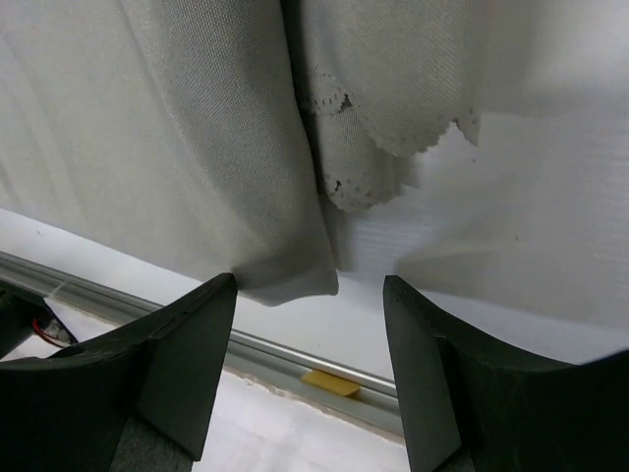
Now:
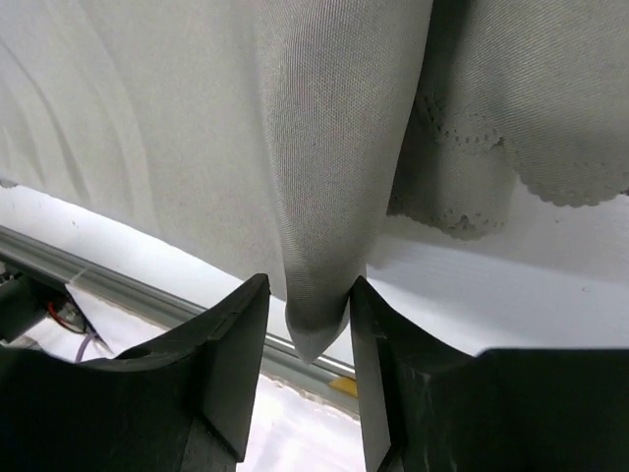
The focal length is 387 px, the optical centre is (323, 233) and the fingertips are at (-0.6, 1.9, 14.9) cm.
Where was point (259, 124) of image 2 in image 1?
[161, 105]
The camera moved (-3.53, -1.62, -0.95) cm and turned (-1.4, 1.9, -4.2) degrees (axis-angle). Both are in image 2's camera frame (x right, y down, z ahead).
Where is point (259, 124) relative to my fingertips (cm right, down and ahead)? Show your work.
Same point in image 1: (161, 105)
Lens distortion: small
Corrected for the turn = (161, 105) rotated by (1.4, -1.9, 4.2) degrees = (155, 80)
Parallax in x = 155 − 259 = -104 px
Pixels from centre = 155 − 323 = -168 px
Depth = (focal length × move right − pixels from centre × move ahead) / parallax = (387 × (-3.53) − (-168) × (-0.95)) / (-104) = (-1366.11 − 159.6) / (-104) = -1525.71 / (-104) = 14.7 cm
Right of the camera = (x − centre x) × depth / focal length = (259 − 323) × 14.7 / 387 = -2.4 cm
Down from the camera = (y − centre y) × depth / focal length = (124 − 233) × 14.7 / 387 = -4.1 cm
Offset = (right, down, depth) − fingertips = (-2.4, -4.1, 14.7) − (-0.6, 1.9, 14.9) = (-1.8, -6.0, -0.2) cm
If I closed now, would that point be between the fingertips? no
